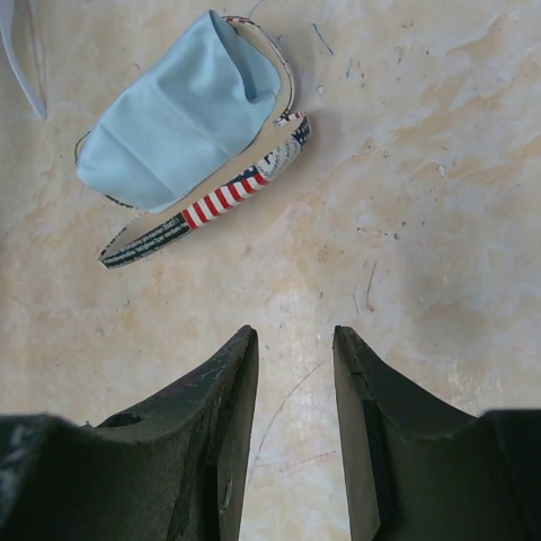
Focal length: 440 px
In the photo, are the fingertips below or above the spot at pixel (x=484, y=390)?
Above

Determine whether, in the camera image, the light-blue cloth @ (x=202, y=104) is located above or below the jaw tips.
Above

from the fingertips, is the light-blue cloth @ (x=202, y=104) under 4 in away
Nope

